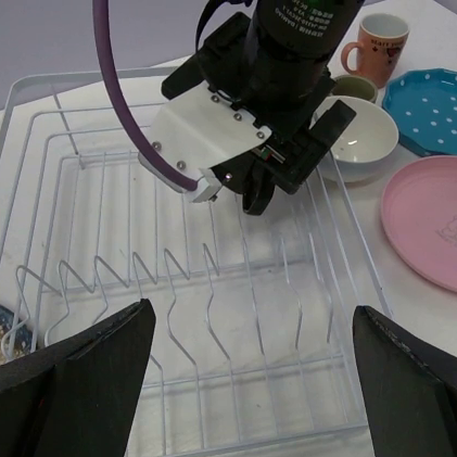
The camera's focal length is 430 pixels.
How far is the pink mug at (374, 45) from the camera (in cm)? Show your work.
Physical size ≈ 6.2 cm
Endpoints: (358, 37), (398, 57)
Size in the image = √((398 − 358)² + (57 − 37)²) = 45 px
Depth = focal length × physical size / size in the image = 430 × 6.2 / 45 = 59.2 cm
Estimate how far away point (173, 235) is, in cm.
48.0
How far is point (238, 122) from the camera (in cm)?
28.4
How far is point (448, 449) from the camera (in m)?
0.072
